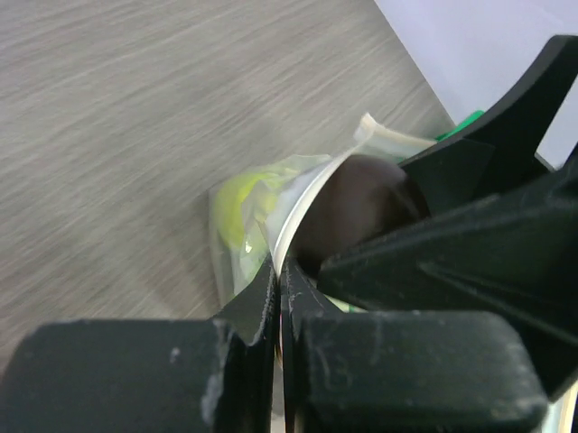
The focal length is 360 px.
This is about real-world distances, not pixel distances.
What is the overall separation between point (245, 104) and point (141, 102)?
4.16 inches

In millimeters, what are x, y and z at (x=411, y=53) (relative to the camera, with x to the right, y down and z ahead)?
(196, -266, 568)

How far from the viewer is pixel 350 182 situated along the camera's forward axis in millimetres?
151

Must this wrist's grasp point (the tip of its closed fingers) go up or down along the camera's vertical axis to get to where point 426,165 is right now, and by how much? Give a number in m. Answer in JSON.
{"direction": "up", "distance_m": 0.044}

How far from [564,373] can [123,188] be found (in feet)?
1.002

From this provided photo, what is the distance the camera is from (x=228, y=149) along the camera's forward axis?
0.357 metres

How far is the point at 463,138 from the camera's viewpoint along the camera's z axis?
165mm

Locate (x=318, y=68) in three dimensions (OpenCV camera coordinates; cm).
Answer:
(3.6, -18.9, 44.4)

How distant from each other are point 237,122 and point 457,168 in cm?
25.2

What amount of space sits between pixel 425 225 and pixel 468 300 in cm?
2.7

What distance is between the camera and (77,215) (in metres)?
0.279

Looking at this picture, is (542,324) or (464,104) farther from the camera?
(464,104)

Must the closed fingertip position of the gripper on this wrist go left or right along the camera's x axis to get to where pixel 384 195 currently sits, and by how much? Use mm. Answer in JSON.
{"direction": "right", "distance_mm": 44}

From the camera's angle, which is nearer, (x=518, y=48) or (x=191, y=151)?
(x=191, y=151)

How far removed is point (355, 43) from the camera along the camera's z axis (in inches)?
19.29

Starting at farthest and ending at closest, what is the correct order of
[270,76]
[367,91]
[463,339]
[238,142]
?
[367,91] > [270,76] > [238,142] > [463,339]

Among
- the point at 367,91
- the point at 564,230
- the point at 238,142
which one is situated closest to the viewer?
the point at 564,230

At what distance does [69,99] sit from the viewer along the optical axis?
29.5cm

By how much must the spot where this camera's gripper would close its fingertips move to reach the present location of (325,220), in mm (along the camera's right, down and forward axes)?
(18, -17, 1)

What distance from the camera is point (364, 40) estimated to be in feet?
1.641

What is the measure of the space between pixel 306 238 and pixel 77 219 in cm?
21.5

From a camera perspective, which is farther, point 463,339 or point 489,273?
point 489,273

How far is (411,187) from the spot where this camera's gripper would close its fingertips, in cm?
6.9

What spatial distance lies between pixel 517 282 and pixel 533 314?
0.011 meters

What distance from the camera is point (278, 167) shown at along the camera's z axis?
1.219ft

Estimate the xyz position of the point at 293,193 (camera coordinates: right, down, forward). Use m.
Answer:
(0.002, -0.010, 0.147)

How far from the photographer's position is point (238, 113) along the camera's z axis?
0.373 metres
